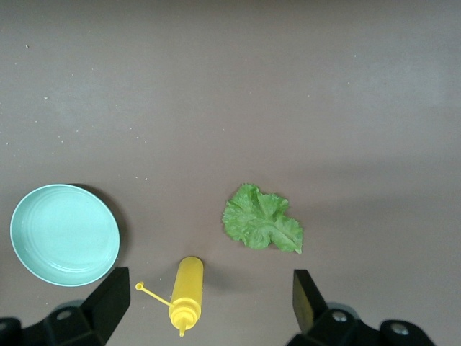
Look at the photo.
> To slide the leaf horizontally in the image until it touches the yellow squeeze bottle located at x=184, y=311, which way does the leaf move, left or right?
Left.
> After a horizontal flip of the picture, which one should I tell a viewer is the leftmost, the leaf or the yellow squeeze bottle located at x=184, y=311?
The leaf.
